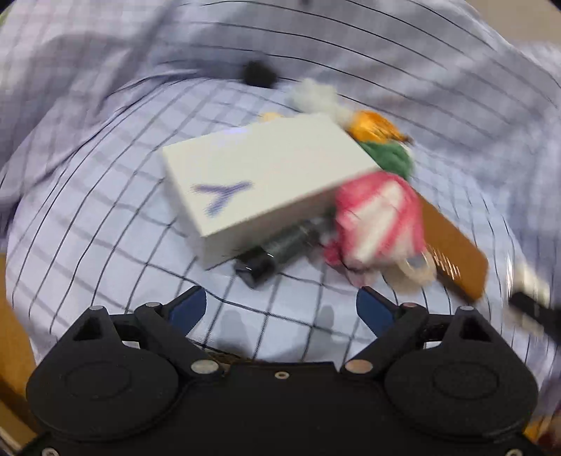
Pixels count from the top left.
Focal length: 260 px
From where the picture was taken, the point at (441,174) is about 0.366 m away.
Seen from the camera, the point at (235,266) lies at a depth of 0.207 m.
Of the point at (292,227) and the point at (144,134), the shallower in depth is the point at (292,227).
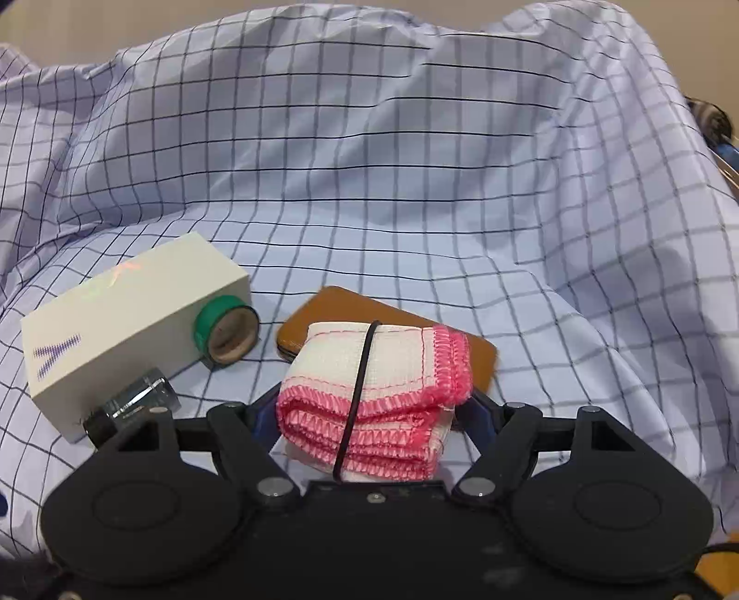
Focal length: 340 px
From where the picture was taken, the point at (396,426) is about 0.103 m away.
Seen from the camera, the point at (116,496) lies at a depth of 0.041 m.
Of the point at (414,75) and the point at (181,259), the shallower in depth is the point at (181,259).
